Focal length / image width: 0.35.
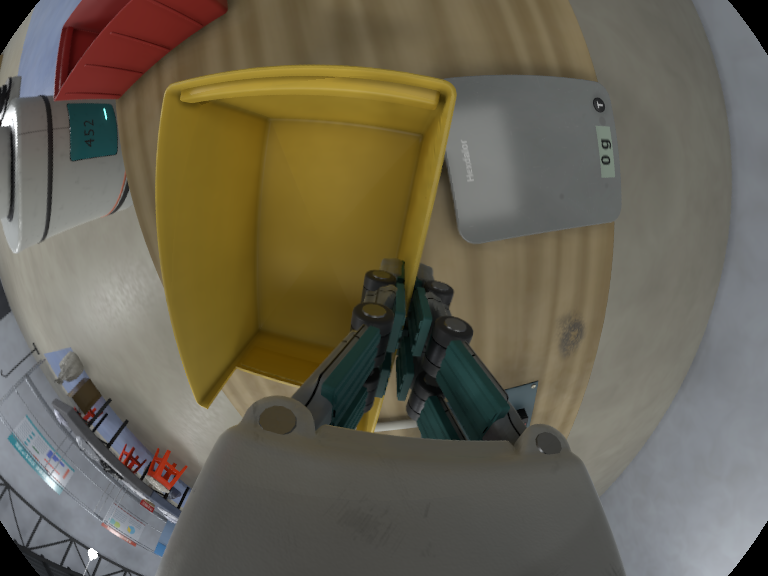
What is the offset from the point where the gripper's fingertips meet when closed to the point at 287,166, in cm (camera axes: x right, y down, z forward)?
(-9.4, -12.0, 6.4)

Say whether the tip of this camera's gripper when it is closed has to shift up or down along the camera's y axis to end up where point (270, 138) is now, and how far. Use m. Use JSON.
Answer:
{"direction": "up", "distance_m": 0.146}

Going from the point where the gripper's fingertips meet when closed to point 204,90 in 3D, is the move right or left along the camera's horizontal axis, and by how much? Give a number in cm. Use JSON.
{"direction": "left", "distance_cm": 10.1}

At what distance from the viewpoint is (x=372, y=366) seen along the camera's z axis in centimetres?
9.0

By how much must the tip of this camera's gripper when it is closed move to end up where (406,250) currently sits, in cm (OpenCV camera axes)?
(0.5, -3.5, 1.1)

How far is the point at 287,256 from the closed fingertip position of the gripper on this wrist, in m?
0.148

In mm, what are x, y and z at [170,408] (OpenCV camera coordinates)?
(-1911, 1078, 1720)

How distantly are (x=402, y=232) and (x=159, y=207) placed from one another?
18.4cm

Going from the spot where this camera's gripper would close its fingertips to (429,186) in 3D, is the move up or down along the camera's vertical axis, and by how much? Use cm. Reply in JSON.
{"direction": "up", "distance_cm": 5.3}

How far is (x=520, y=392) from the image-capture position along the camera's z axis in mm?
367

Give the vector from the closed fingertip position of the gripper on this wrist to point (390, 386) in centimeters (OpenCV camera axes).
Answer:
(0.1, 12.8, 22.2)

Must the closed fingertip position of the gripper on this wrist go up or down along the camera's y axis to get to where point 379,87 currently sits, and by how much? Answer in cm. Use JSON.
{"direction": "up", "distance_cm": 9.6}

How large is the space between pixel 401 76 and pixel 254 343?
27.2 cm

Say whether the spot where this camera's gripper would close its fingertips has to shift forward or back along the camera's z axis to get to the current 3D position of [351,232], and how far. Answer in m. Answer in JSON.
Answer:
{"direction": "forward", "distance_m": 0.085}

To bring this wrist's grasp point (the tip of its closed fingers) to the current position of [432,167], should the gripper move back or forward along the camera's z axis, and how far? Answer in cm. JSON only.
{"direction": "back", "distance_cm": 4.6}

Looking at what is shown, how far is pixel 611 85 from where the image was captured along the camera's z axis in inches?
25.97

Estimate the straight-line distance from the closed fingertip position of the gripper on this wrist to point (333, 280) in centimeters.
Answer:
12.1

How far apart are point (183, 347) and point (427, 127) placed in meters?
0.232

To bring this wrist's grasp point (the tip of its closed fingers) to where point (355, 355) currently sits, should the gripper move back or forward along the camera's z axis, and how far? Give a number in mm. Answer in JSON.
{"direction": "back", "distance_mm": 76}

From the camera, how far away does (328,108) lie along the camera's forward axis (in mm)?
151
